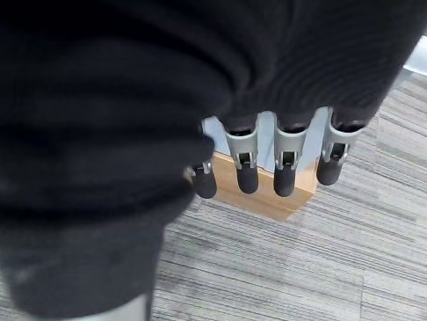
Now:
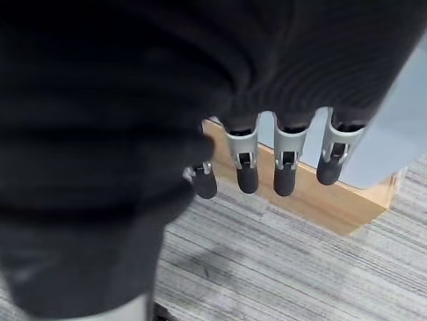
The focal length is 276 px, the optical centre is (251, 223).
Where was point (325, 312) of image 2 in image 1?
[270, 298]
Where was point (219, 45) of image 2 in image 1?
on the gripper
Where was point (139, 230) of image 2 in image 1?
on the gripper
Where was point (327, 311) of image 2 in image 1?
[272, 296]
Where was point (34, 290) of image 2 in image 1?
on the gripper
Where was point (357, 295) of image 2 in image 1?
[298, 276]
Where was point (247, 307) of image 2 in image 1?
[191, 307]
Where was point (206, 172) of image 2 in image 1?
on the gripper
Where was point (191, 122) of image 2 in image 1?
on the gripper
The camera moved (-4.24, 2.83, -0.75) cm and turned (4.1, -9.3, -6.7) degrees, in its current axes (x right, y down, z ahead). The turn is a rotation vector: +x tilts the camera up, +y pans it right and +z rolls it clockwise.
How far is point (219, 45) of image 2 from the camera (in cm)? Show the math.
In image 1: it moves with the camera, so can't triangulate
Depth ≈ 5.4 cm
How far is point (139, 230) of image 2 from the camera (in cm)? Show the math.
In image 1: it moves with the camera, so can't triangulate
Depth ≈ 6.6 cm
